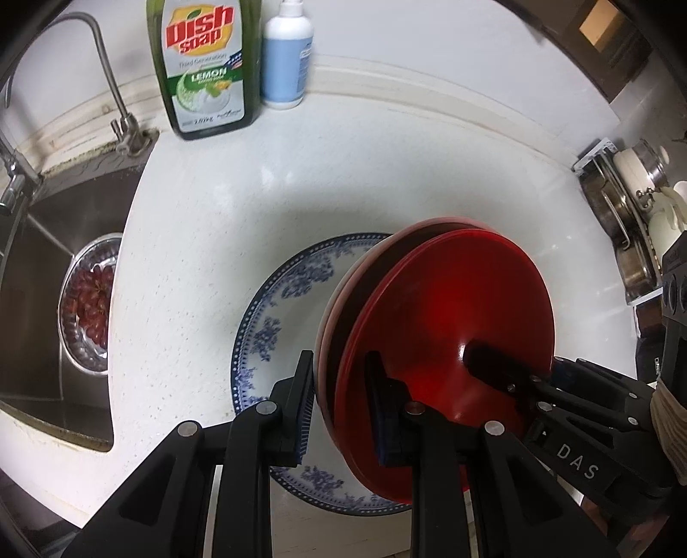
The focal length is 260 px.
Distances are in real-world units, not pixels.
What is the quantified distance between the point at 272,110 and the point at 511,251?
1.055 ft

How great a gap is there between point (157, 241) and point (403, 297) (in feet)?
0.70

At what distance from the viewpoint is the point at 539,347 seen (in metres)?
0.11

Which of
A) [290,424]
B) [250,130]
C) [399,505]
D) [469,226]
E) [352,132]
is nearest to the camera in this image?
[290,424]

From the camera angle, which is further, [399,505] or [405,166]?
[405,166]

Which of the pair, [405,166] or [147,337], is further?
[405,166]

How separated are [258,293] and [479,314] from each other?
14.1cm

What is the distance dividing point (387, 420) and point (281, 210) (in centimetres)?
20.2

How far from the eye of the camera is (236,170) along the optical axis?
23.3 cm

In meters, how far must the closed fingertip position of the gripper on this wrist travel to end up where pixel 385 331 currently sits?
0.03

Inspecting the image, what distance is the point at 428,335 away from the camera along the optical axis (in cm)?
14.3

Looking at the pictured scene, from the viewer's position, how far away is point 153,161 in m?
0.22

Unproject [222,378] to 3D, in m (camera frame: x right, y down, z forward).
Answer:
(-0.087, 0.064, 0.173)

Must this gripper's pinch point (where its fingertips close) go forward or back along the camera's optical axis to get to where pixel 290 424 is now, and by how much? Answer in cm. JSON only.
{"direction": "back", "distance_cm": 5.7}

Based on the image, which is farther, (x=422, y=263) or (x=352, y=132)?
(x=352, y=132)

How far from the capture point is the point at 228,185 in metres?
0.23

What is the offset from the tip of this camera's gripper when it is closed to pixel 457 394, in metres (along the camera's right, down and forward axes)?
(0.072, 0.029, 0.012)

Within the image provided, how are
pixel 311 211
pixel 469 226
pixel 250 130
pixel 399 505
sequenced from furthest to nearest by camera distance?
1. pixel 250 130
2. pixel 311 211
3. pixel 399 505
4. pixel 469 226

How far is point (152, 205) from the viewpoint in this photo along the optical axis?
0.20m

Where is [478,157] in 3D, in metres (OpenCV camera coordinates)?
(0.210, -0.203, 0.322)

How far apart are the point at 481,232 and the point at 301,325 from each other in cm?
12.8

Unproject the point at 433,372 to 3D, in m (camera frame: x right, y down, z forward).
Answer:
(0.055, 0.048, 0.144)

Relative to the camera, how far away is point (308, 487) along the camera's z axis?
138 millimetres

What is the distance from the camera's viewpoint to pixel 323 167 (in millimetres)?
252

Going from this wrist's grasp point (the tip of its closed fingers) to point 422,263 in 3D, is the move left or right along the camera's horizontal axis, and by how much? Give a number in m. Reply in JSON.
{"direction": "right", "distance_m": 0.041}

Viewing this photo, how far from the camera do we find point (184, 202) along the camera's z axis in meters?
0.21

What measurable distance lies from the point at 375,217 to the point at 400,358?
149 mm
